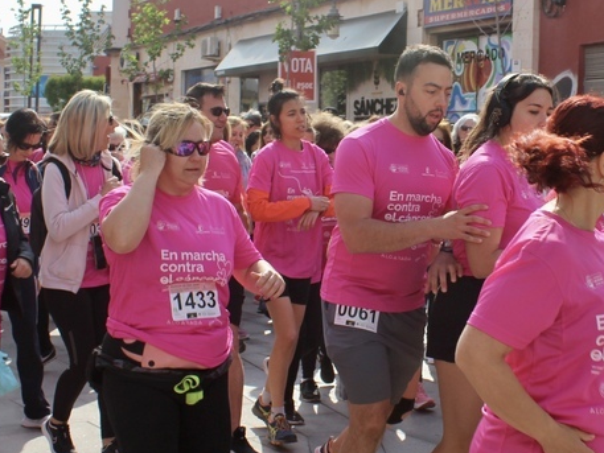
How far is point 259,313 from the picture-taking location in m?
11.2

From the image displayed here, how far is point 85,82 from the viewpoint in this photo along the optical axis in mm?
44313

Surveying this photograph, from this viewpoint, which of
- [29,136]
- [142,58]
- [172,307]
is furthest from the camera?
[142,58]

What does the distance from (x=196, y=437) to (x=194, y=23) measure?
30969 millimetres

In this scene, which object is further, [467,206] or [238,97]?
[238,97]

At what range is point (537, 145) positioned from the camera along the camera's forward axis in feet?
9.30

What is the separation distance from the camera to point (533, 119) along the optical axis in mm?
4280

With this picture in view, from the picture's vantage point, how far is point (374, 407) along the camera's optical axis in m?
4.28

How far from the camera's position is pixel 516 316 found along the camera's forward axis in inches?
103

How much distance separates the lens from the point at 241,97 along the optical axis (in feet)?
102

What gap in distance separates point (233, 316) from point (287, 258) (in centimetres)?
56

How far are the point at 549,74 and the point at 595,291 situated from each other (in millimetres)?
16584

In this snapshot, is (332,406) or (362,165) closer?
(362,165)

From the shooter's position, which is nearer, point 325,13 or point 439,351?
point 439,351

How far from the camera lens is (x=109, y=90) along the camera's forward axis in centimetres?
4210

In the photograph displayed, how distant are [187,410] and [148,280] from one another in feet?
1.54

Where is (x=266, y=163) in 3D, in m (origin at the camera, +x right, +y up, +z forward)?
(-0.21, 0.38, 6.61)

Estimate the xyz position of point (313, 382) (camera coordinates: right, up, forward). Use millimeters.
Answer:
(85, -1061, 7461)

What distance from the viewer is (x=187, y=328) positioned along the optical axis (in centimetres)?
385

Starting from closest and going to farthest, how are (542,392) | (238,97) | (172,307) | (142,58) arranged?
(542,392) < (172,307) < (238,97) < (142,58)

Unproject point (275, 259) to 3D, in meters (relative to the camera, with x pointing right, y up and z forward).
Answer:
(-0.15, -0.20, 6.56)

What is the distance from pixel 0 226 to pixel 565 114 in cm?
344

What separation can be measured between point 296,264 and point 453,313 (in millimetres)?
2439
